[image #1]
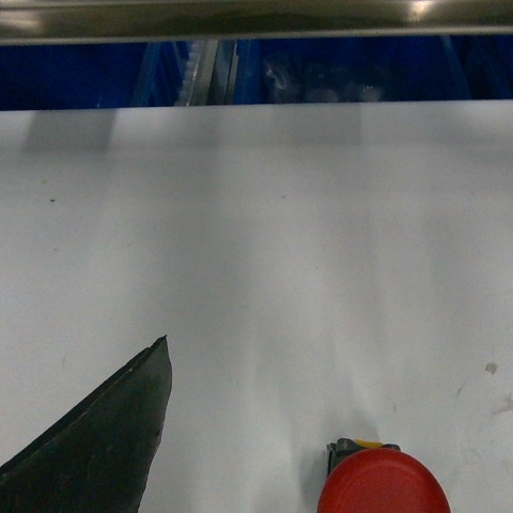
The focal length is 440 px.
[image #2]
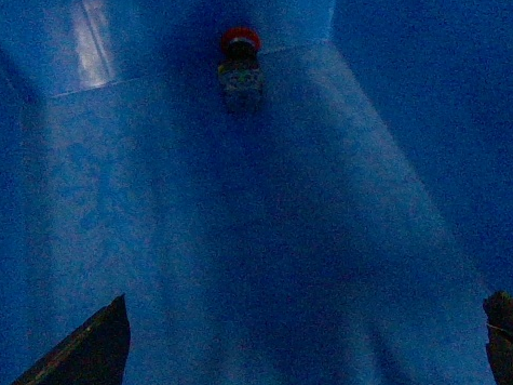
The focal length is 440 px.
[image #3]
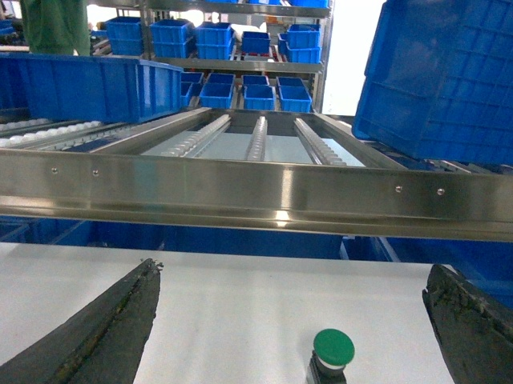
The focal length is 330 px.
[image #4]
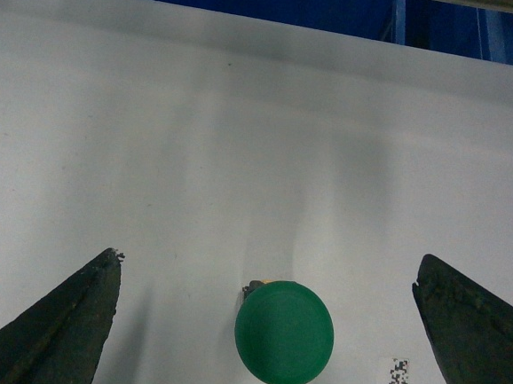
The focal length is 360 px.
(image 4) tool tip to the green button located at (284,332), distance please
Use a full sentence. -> The green button located at (284,332) is located 0.048 m from the end effector's fingertips.
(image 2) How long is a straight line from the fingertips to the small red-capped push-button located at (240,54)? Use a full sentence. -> The gap from the gripper tips to the small red-capped push-button located at (240,54) is around 0.360 m.
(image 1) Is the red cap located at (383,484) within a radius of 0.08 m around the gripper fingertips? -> yes
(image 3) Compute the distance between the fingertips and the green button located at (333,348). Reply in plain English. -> Distance from the fingertips to the green button located at (333,348): 0.233 m.
